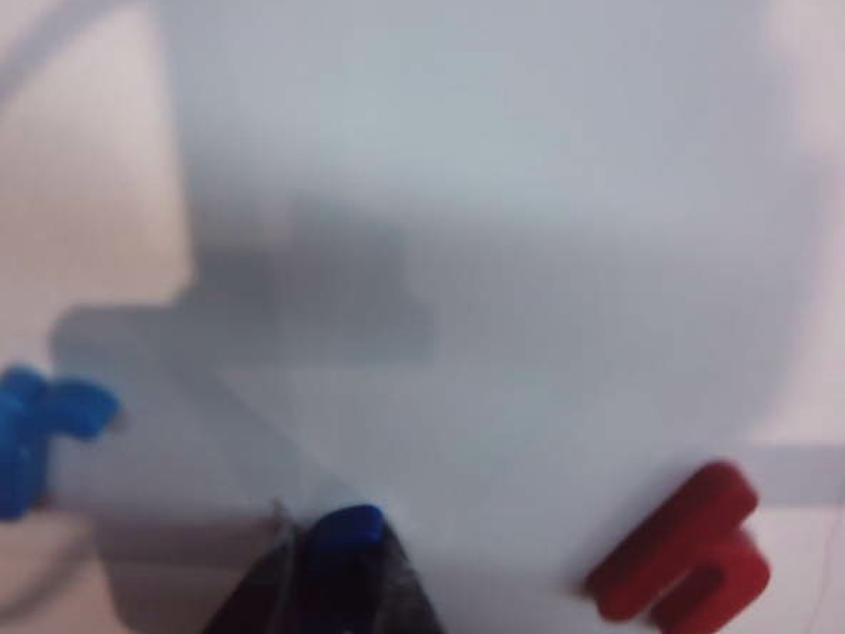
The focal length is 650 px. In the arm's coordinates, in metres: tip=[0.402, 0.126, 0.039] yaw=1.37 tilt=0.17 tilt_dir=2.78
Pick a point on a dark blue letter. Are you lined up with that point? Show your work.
Dark blue letter: pixel (347, 527)
Spot straight below the gripper: (335, 542)
Error right in the image ~ 0.002 m
Error up in the image ~ 0.004 m
Image right, in the arm's axes = (cos(yaw), sin(yaw)) = (cos(1.37), sin(1.37)) = (0.199, 0.980)
Image up, in the arm's axes = (-sin(yaw), cos(yaw)) = (-0.980, 0.199)
Move = error right * image right + error up * image up = 0.002 * (0.199, 0.980) + 0.004 * (-0.980, 0.199) = (-0.004, 0.003) m
Target = tip + move = (0.402, 0.126) + (-0.004, 0.003) = (0.398, 0.129) m
Length of the move = sqrt((-0.004)**2 + 0.003**2) = 0.005 m
Lined up (within 0.02 m)? 0.005 < 0.02, so yes
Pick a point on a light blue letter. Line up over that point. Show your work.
Light blue letter: pixel (24, 427)
Spot straight below the gripper: (335, 542)
Error right in the image ~ -0.038 m
Error up in the image ~ 0.023 m
Image right, in the arm's axes = (cos(yaw), sin(yaw)) = (cos(1.37), sin(1.37)) = (0.199, 0.980)
Image up, in the arm's axes = (-sin(yaw), cos(yaw)) = (-0.980, 0.199)
Move = error right * image right + error up * image up = -0.038 * (0.199, 0.980) + 0.023 * (-0.980, 0.199) = (-0.030, -0.033) m
Target = tip + move = (0.402, 0.126) + (-0.030, -0.033) = (0.372, 0.093) m
Length of the move = sqrt((-0.030)**2 + (-0.033)**2) = 0.045 m
Already lined up (within 0.02 m)? 0.045 >= 0.02, so no
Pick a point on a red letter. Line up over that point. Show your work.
Red letter: pixel (681, 556)
Spot straight below the gripper: (335, 542)
Error right in the image ~ 0.051 m
Error up in the image ~ -0.001 m
Image right, in the arm's axes = (cos(yaw), sin(yaw)) = (cos(1.37), sin(1.37)) = (0.199, 0.980)
Image up, in the arm's axes = (-sin(yaw), cos(yaw)) = (-0.980, 0.199)
Move = error right * image right + error up * image up = 0.051 * (0.199, 0.980) + (-0.001) * (-0.980, 0.199) = (0.011, 0.050) m
Target = tip + move = (0.402, 0.126) + (0.011, 0.050) = (0.413, 0.176) m
Length of the move = sqrt(0.011**2 + 0.050**2) = 0.051 m
Already lined up (within 0.02 m)? 0.051 >= 0.02, so no
